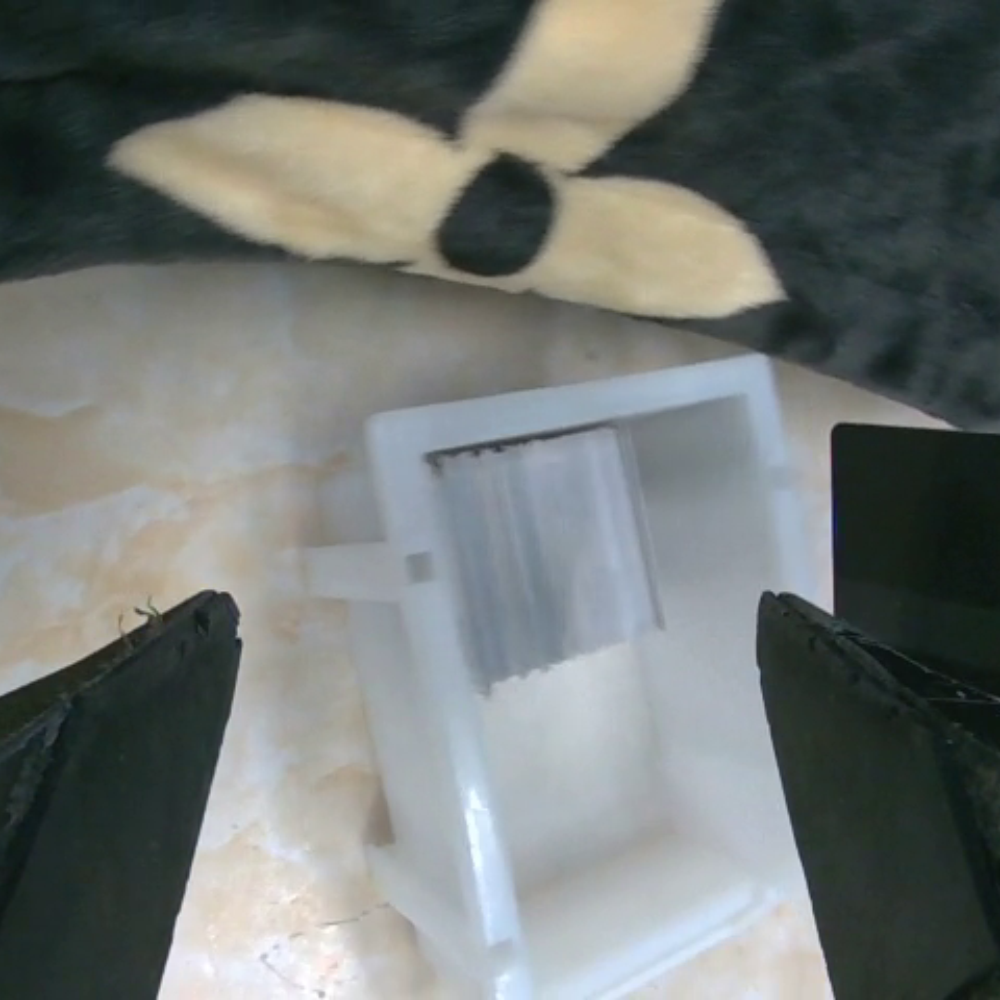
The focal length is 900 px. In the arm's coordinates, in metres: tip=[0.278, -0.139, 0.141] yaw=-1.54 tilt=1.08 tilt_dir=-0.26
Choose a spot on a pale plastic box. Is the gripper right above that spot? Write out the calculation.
Pale plastic box: at (592, 853)
Spot straight below the gripper: (286, 620)
Offset right in the picture ≈ 0.109 m
Offset up in the picture ≈ -0.078 m
Picture right, in the arm's axes = (cos(yaw), sin(yaw)) = (cos(-1.54), sin(-1.54)) = (0.031, -1.000)
Picture up, in the arm's axes = (-sin(yaw), cos(yaw)) = (1.000, 0.031)
Move = offset right * picture right + offset up * picture up = 0.109 * (0.031, -1.000) + (-0.078) * (1.000, 0.031) = (-0.075, -0.111) m
Goal = tip + move = (0.278, -0.139) + (-0.075, -0.111) = (0.203, -0.250) m
Length of the move = sqrt((-0.075)^2 + (-0.111)^2) = 0.134 m
Lined up (within 0.02 m)? 0.134 >= 0.02, so no
